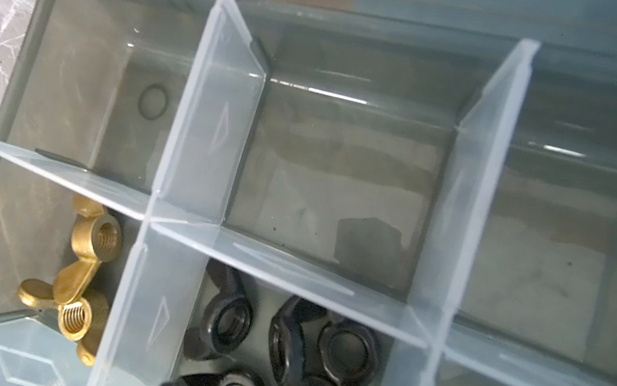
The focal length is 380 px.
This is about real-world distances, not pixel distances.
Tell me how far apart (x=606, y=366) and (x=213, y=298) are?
0.118 meters

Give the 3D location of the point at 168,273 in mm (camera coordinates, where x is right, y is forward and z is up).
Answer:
(-45, 116, -24)

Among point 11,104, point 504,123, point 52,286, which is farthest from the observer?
point 52,286

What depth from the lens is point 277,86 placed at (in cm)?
15.4

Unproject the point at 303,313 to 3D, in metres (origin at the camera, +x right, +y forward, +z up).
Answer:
(-0.004, 0.138, -0.039)

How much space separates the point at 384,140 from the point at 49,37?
0.128 meters

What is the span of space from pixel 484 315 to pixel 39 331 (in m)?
0.165

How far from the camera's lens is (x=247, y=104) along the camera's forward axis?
0.142 meters

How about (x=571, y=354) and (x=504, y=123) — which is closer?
(x=504, y=123)

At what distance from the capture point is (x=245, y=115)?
0.143 metres

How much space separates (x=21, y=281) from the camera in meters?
0.141

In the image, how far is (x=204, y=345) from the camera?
13.6 cm

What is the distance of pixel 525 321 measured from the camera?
0.136m

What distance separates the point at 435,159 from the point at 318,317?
6.5 cm

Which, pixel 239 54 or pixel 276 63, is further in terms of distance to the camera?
pixel 276 63

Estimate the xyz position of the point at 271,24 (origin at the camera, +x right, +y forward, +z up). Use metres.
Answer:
(-0.012, 0.116, 0.048)

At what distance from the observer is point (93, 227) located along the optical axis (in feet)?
0.454

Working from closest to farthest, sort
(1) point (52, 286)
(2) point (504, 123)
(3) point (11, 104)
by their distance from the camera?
(2) point (504, 123) → (3) point (11, 104) → (1) point (52, 286)

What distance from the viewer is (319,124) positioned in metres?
0.150

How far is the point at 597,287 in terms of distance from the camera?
135 mm

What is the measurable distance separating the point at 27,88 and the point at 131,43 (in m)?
0.054

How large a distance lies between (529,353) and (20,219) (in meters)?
0.183
